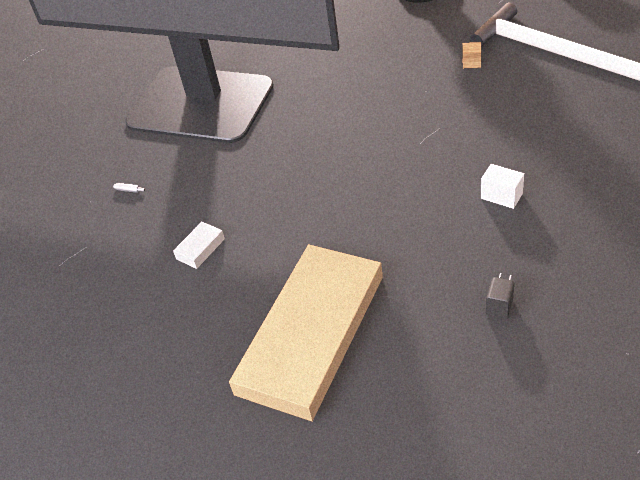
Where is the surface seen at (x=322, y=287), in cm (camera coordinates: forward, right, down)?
(105.4, 0.3, 6.1)

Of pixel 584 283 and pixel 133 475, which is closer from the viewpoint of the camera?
pixel 133 475

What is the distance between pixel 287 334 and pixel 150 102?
58.2 centimetres

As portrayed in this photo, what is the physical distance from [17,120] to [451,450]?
95.8 centimetres

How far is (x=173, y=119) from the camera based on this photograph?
136.3cm

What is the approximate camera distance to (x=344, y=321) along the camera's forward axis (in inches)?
39.89

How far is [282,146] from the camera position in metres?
1.298

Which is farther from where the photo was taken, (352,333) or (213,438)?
(352,333)

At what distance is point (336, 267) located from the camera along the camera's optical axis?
3.522 feet

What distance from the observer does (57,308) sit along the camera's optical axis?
3.702 feet

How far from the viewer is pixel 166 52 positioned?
1.517m

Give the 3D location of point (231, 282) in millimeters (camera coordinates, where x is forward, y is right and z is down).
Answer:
(1121, -121, 58)

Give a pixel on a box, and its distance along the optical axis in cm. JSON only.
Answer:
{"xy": [307, 332], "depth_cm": 100.9}

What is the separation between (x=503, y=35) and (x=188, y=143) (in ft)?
1.863

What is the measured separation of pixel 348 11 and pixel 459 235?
1.971ft

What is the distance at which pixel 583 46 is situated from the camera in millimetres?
1333

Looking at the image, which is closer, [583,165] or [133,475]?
[133,475]

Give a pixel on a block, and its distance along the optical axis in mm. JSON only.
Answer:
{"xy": [502, 186], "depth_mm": 1127}

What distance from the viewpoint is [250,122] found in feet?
4.379
